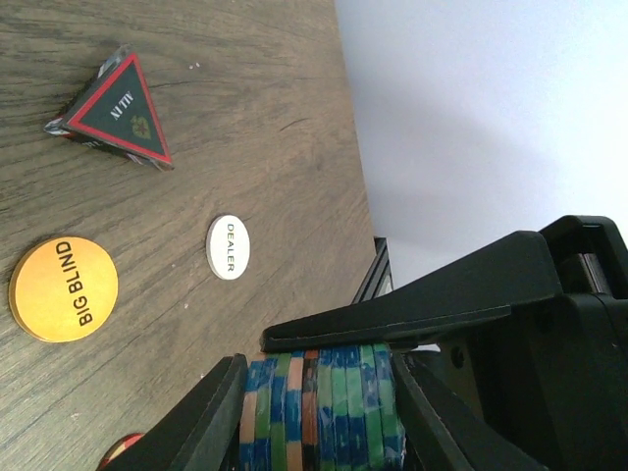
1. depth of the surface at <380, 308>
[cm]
Approximately 10.0 centimetres.
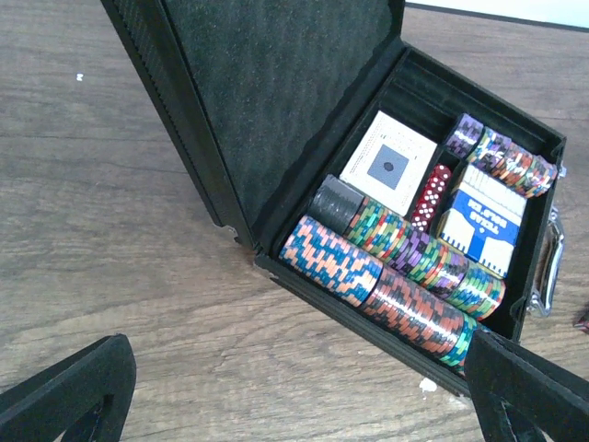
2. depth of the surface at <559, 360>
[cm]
Approximately 30.9 centimetres.
